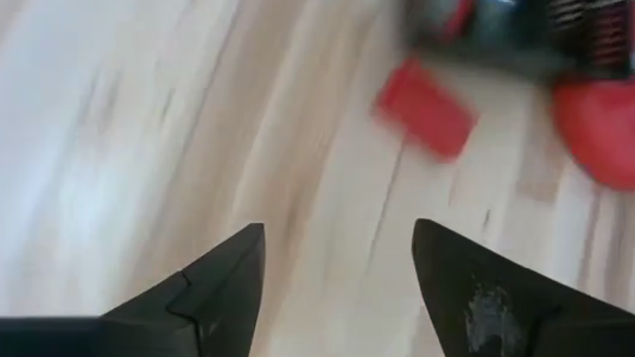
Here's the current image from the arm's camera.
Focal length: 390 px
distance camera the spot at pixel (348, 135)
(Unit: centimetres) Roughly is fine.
24

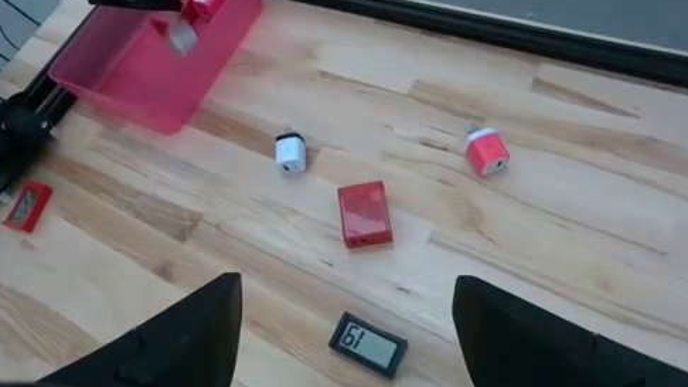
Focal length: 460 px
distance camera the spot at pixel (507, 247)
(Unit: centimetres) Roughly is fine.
43

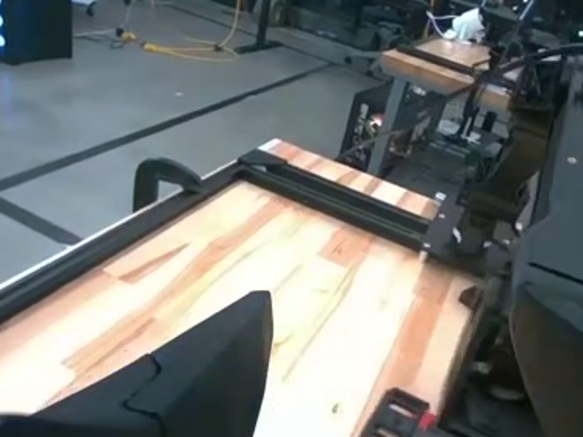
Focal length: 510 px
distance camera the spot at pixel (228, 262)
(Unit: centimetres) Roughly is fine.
64

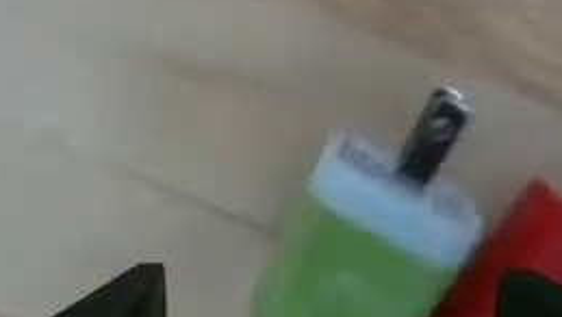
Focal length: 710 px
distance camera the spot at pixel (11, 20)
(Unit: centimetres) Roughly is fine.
14

